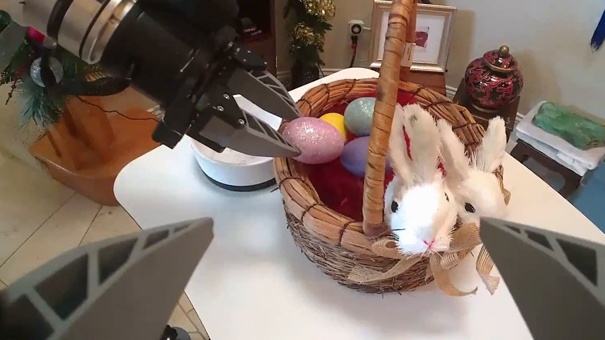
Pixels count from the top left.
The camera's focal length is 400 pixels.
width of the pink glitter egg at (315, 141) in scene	41 millimeters
